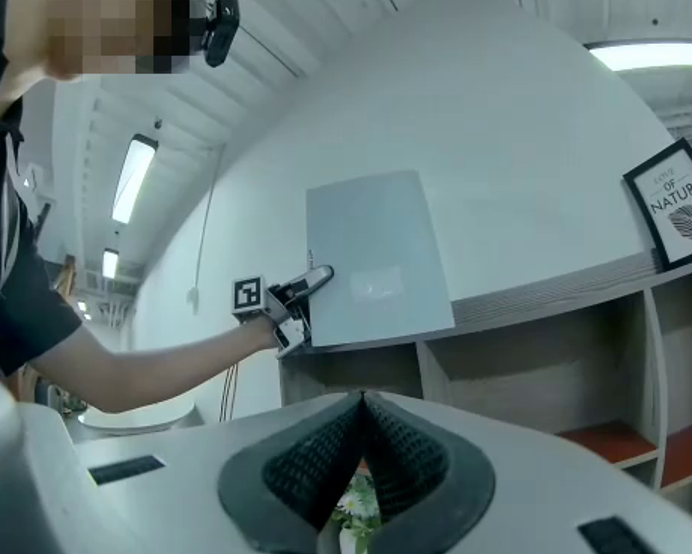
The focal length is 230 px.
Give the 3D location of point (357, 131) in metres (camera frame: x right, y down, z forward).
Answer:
(0.030, -0.488, 0.694)

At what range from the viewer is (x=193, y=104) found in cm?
127.8

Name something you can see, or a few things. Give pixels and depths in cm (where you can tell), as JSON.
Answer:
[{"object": "panel", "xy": [375, 256], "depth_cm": 39.2}, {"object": "shelf", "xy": [563, 297]}]

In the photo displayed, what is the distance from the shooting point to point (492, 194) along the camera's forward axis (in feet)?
1.307

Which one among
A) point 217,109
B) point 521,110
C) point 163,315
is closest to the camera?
point 521,110

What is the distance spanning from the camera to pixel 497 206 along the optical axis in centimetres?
38.9

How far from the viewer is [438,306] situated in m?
0.338

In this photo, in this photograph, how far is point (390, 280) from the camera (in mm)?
372

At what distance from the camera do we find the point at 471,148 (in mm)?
444

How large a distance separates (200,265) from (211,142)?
1.112m

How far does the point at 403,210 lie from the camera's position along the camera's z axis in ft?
1.314

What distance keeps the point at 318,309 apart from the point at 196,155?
2141 millimetres

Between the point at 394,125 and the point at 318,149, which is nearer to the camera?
the point at 394,125

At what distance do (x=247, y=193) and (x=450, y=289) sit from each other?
1062 millimetres

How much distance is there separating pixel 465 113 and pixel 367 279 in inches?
20.10

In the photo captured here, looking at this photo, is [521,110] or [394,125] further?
[394,125]

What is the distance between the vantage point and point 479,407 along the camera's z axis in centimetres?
32.9

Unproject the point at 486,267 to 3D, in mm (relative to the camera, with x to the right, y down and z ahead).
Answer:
(265, -20, 382)
